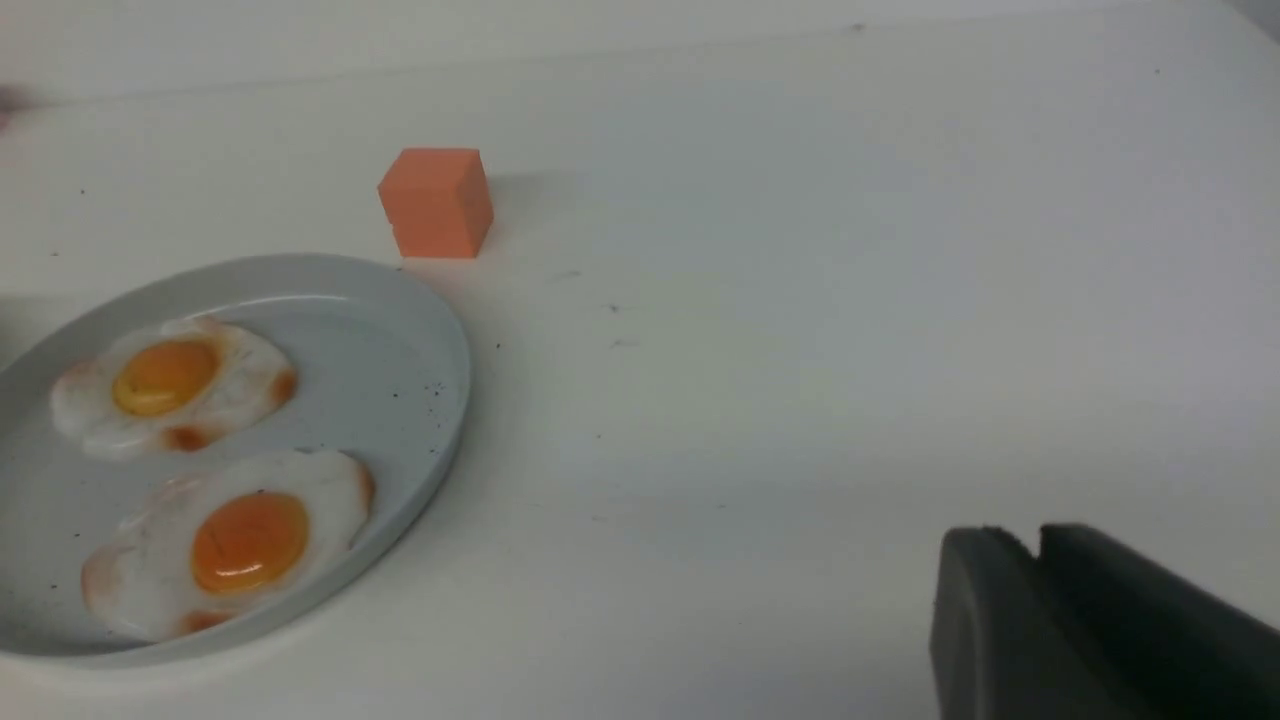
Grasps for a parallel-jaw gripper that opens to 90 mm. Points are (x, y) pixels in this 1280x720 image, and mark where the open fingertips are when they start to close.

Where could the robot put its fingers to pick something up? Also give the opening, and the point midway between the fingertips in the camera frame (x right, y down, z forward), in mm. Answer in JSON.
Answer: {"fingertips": [[376, 242], [508, 202]], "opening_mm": 62, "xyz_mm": [-97, -70, 411]}

